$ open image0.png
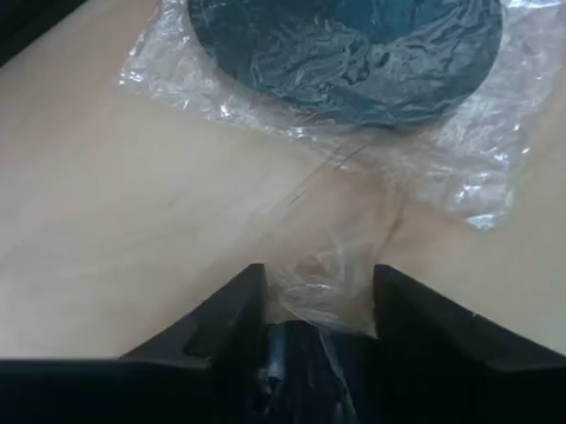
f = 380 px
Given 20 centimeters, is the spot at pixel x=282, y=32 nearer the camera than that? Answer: yes
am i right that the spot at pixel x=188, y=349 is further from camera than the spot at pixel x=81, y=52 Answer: no
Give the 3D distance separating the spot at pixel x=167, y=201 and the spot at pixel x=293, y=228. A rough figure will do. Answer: 4 centimeters
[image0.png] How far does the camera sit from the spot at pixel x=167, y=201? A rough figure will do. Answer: 12 centimeters
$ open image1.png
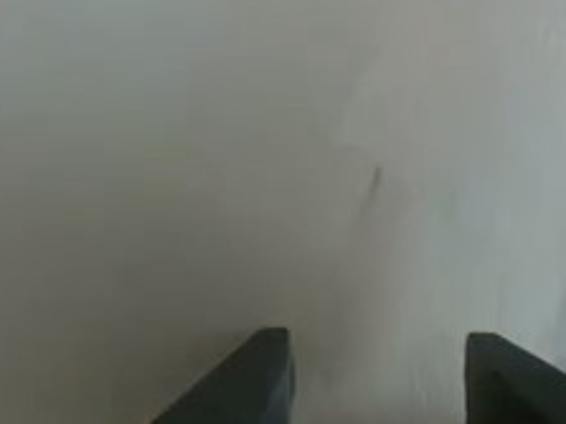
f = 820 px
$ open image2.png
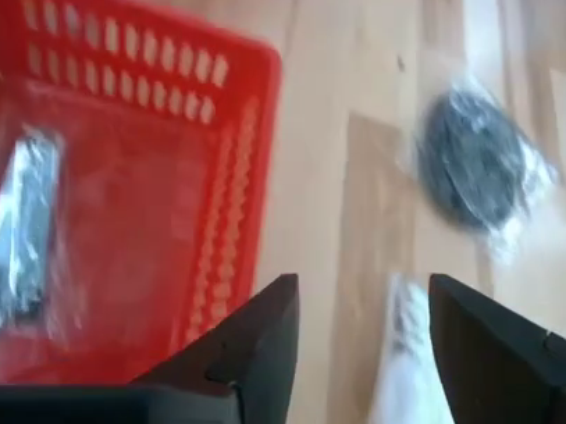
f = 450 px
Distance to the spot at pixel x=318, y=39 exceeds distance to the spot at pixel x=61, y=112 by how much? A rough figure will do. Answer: 7 centimeters
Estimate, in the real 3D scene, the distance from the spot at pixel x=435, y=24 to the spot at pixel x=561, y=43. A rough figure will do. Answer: 14 centimeters
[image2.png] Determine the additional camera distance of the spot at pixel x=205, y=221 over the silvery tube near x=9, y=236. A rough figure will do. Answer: 3 centimeters
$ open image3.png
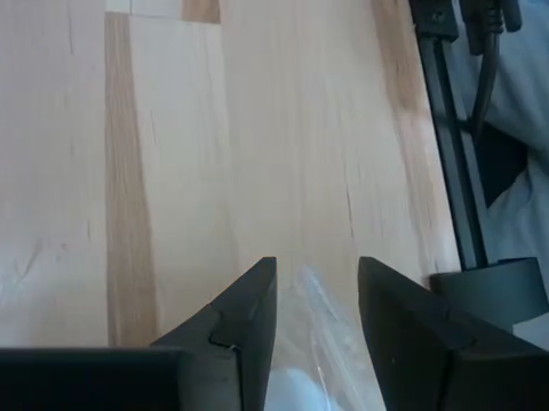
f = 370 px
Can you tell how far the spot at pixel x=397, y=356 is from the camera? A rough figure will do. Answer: 8 centimeters
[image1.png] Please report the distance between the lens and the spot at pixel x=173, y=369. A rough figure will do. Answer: 9 centimeters
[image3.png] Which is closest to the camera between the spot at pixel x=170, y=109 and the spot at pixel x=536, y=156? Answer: the spot at pixel x=170, y=109
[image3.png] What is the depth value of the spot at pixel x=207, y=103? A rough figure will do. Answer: 14 centimeters
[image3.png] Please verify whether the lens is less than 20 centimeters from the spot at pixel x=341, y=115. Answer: yes
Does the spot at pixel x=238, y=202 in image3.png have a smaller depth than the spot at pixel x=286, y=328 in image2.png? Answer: no
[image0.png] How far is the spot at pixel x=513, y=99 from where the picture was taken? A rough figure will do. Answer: 12 centimeters
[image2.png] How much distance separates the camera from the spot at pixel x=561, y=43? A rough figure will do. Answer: 37 centimeters
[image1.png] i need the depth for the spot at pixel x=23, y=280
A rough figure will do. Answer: 8 centimeters
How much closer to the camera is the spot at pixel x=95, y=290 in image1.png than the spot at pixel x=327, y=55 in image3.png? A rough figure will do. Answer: 8 centimeters
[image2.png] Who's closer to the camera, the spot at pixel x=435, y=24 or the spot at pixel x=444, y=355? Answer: the spot at pixel x=444, y=355
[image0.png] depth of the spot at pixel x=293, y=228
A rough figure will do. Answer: 11 centimeters
